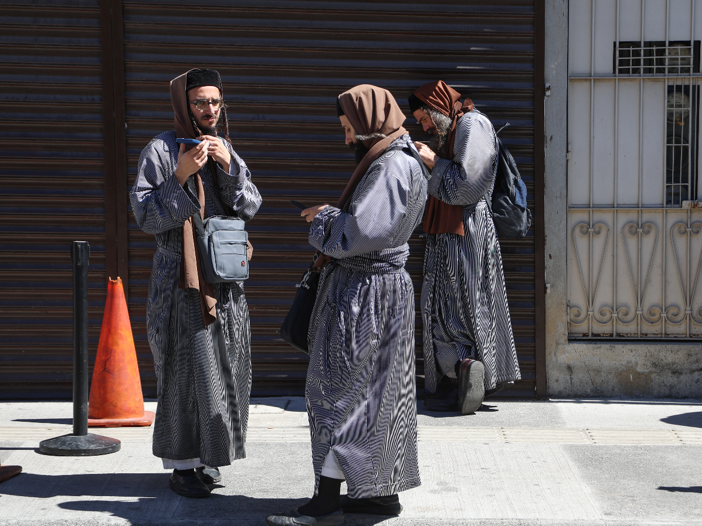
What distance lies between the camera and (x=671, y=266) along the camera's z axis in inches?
239

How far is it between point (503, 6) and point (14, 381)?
4.54 metres

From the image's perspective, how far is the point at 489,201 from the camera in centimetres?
576

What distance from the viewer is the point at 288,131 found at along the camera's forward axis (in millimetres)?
6069

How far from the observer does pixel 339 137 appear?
6.08 meters

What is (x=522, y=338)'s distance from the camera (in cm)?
611

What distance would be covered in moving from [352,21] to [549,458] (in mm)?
3391

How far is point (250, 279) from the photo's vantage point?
6.14 metres

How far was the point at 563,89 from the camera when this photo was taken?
597cm

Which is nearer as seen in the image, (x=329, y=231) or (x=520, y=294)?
(x=329, y=231)

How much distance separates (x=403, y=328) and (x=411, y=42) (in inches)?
119

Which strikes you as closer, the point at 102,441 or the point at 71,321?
the point at 102,441

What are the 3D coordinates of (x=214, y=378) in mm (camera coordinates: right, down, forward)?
(-658, 558, 3984)

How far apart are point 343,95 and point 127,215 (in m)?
2.96

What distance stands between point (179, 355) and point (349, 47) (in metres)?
2.96

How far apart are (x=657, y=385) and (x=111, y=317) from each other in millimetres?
3948

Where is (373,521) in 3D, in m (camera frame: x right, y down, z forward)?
(0.10, 1.18, 3.72)

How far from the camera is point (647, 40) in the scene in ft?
19.7

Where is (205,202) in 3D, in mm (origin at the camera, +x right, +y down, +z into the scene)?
(-732, -306, 4144)

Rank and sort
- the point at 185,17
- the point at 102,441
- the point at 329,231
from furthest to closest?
the point at 185,17 → the point at 102,441 → the point at 329,231

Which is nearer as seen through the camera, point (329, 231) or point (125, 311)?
point (329, 231)

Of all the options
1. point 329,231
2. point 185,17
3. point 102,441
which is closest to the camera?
point 329,231

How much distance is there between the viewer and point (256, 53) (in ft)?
19.7
